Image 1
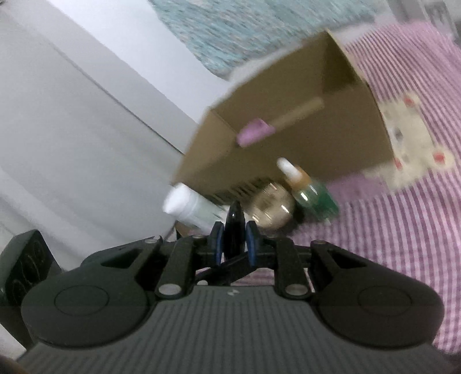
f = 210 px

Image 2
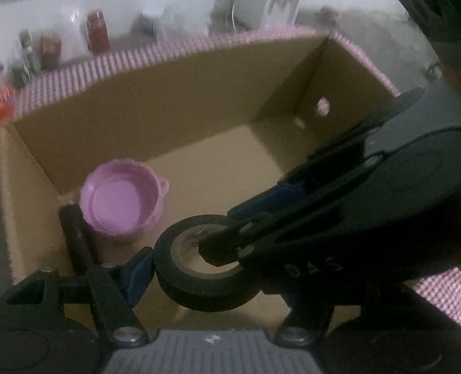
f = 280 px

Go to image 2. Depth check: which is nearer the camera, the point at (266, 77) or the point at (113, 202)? the point at (113, 202)
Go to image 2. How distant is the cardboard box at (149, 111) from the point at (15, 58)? 104.2 centimeters
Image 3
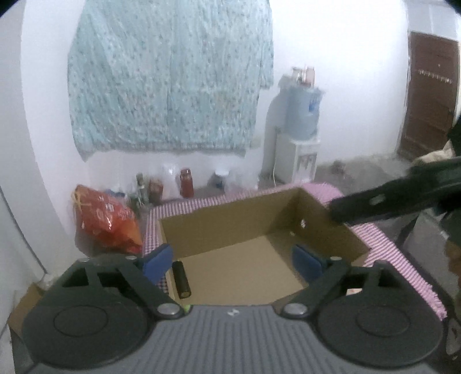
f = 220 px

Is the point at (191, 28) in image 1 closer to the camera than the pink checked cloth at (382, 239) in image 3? no
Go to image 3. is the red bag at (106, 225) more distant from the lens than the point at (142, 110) no
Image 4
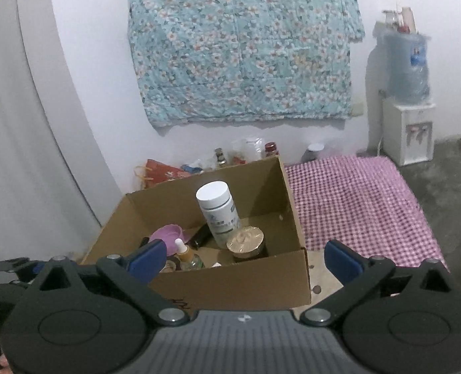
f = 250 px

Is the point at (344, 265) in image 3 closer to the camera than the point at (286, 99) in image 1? yes
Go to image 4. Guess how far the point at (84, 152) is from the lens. 102.3 centimeters
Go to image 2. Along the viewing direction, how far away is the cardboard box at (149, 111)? 21.5 centimeters
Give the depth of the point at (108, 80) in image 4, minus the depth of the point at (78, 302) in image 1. 103.6 centimeters
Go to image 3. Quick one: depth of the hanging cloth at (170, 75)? 108.7 centimeters
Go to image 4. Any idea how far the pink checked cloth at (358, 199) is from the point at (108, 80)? 122.2 centimeters
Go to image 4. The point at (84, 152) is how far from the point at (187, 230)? 84.8 centimeters
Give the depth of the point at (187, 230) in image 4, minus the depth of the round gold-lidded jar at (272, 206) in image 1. 22.8 centimeters
